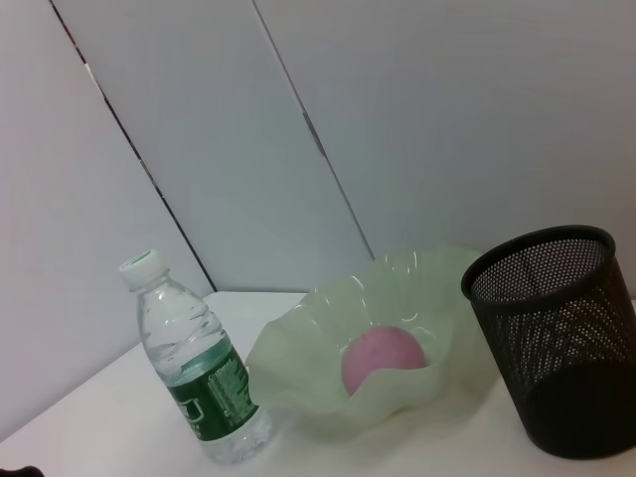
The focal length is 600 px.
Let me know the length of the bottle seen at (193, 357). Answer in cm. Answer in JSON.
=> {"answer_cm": 18}
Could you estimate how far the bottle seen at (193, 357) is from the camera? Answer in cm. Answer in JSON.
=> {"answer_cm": 45}
